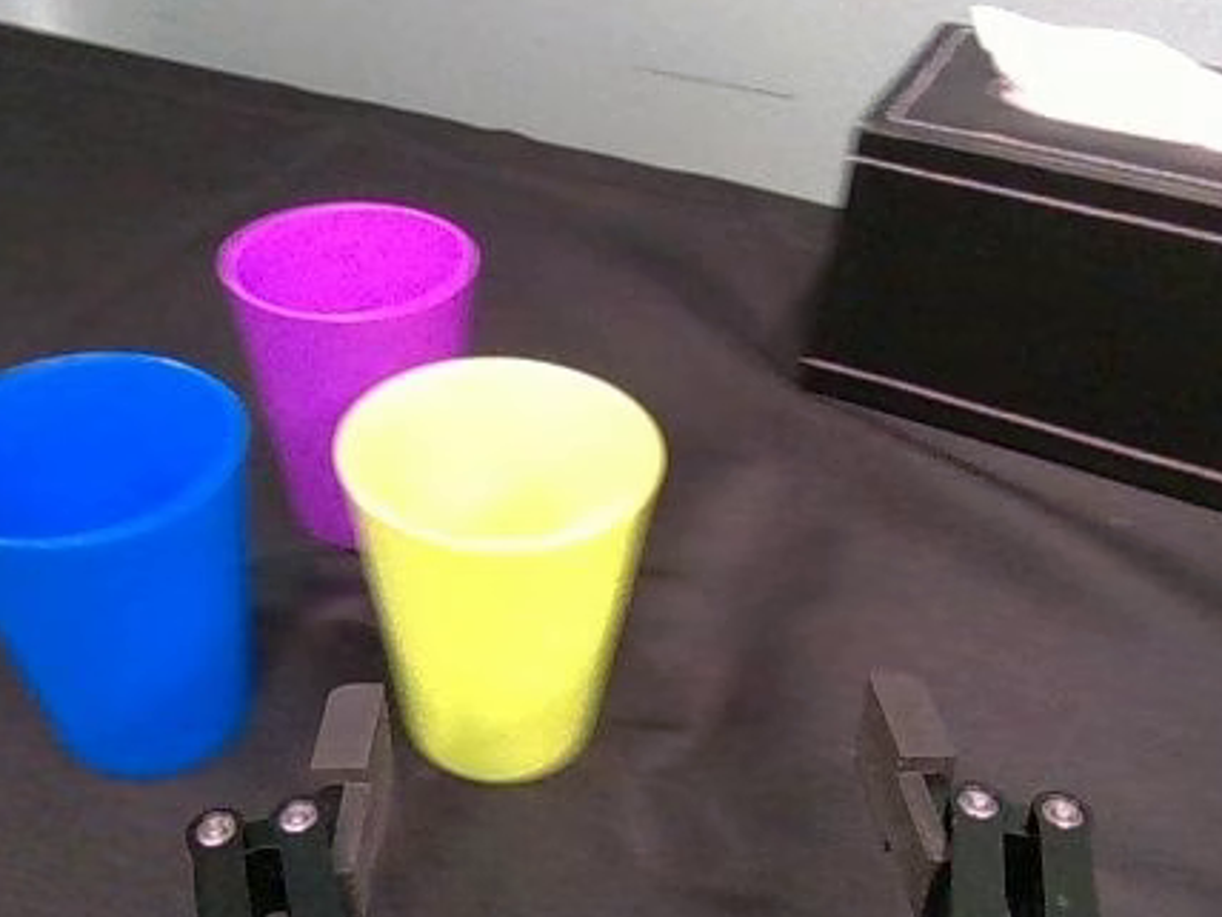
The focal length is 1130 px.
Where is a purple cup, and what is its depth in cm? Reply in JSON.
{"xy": [355, 318], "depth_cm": 26.2}
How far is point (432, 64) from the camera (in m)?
0.87
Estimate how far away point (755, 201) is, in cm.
50.8
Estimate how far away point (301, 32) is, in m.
0.91
